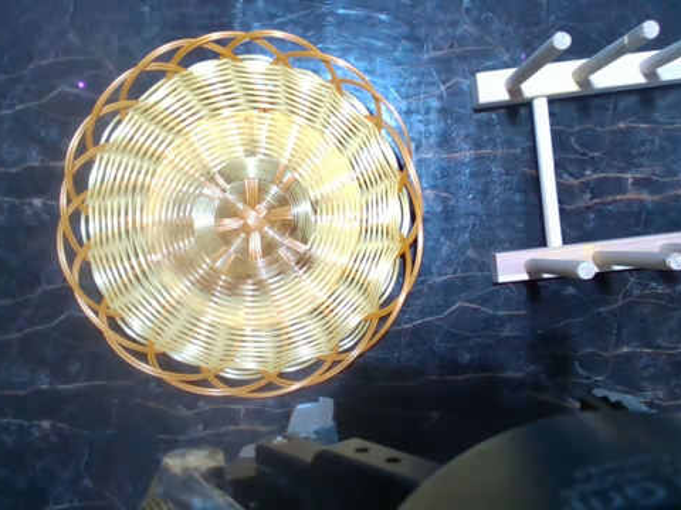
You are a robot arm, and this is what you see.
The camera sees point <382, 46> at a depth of 17 inches.
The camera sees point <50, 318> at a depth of 17 inches.
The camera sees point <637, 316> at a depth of 17 inches.
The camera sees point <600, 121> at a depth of 17 inches.
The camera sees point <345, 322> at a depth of 16 inches.
